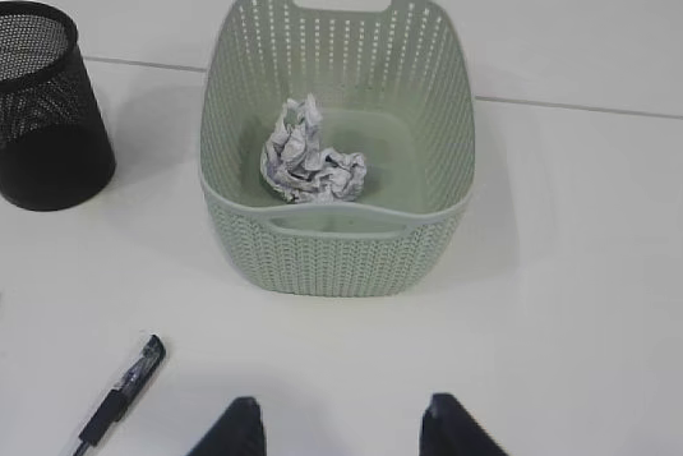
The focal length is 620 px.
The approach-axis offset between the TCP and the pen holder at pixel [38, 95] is 0.271 meters.
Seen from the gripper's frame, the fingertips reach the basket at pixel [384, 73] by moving 0.042 meters to the right, 0.020 meters up and 0.394 meters forward.
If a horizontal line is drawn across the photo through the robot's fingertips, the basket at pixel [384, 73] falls above it.
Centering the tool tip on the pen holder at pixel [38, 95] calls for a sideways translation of 0.164 meters to the left.
